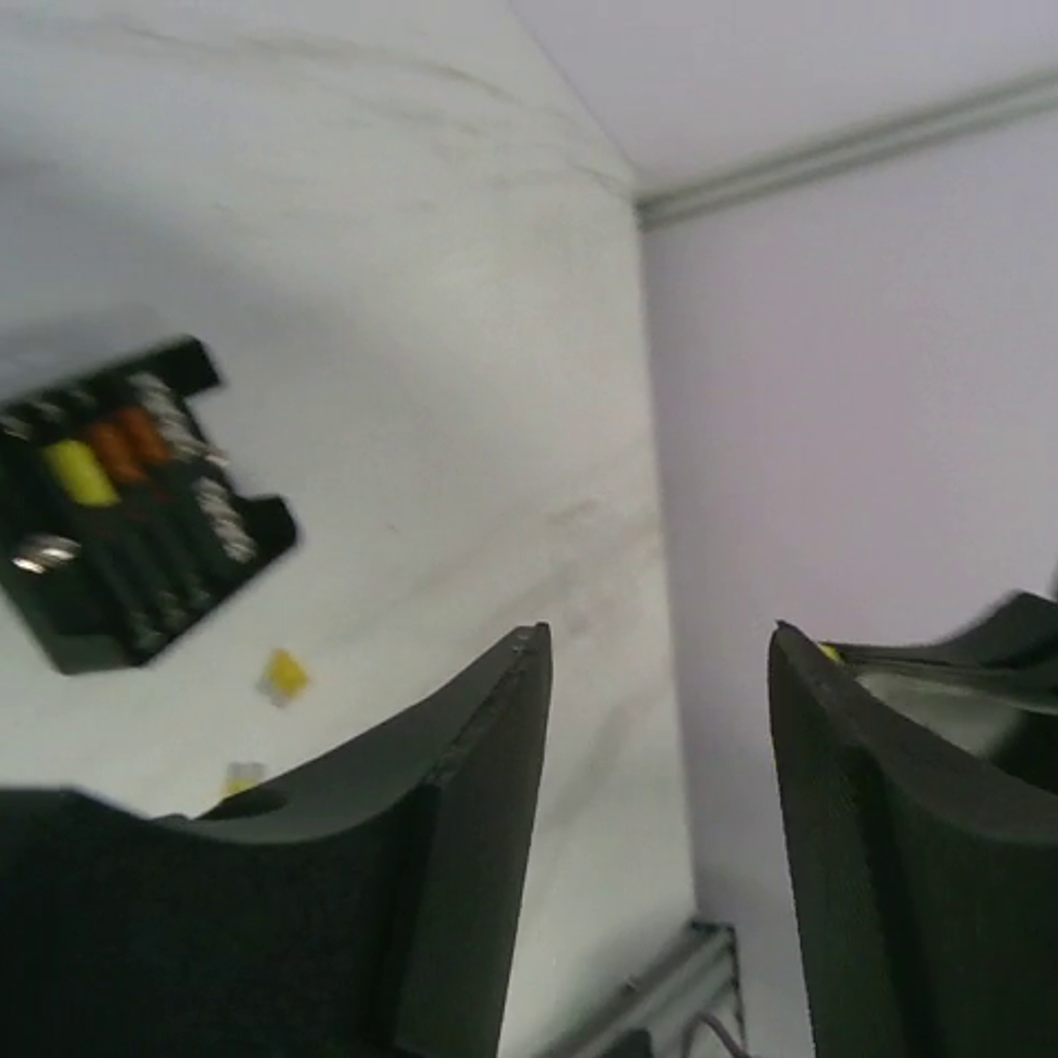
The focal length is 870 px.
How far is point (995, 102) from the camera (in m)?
0.772
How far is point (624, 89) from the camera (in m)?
0.752
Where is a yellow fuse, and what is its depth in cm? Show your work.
Location: (73, 461)
Edge pixels: (61, 443), (100, 505)
Size in the image = sqrt((100 - 61)^2 + (505 - 443)^2) = 73 px
Physical size: about 2.0 cm
Depth = focal length * physical size / size in the image = 870 * 2.0 / 73 = 23.8 cm
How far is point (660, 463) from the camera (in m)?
0.822
